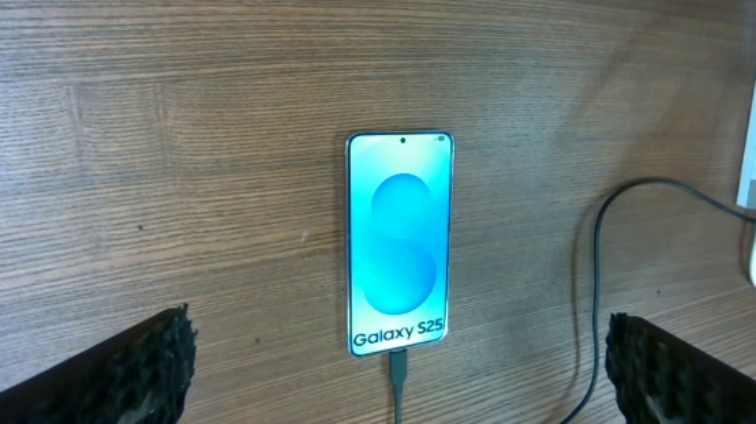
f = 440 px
The left/right gap between the gripper fingers and the phone @ (400,162) measures 0.2 inches left.
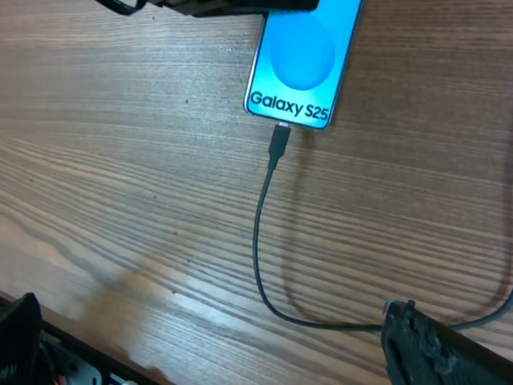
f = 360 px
The left/right gap between the gripper fingers and the phone @ (307,37) measures 2.7 inches right.
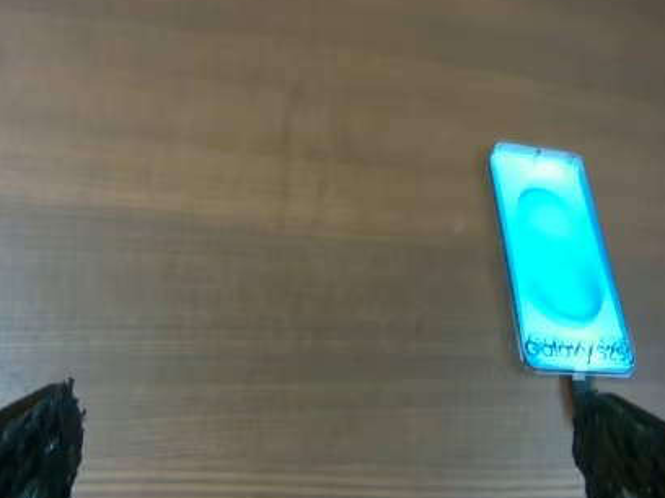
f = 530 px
The left/right gap between the gripper fingers and the phone @ (574,337) measures 5.2 inches right.
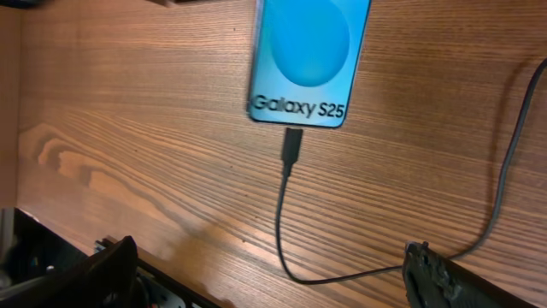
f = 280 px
The left/right gap between the gripper fingers and the phone @ (310,30) measures 0.9 inches right.
